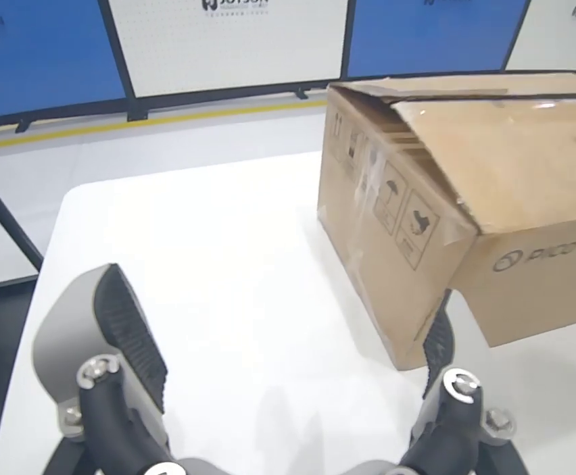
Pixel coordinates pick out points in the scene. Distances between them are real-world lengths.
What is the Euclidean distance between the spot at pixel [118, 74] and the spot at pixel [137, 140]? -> 16.0 inches.
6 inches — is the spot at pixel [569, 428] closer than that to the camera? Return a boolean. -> False
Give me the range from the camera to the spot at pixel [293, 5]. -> 83.2 inches.
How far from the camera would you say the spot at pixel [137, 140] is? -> 78.9 inches.
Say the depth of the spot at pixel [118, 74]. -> 78.9 inches.
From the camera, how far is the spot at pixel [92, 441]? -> 2.5 inches.
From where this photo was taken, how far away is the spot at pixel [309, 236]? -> 16.4 inches.
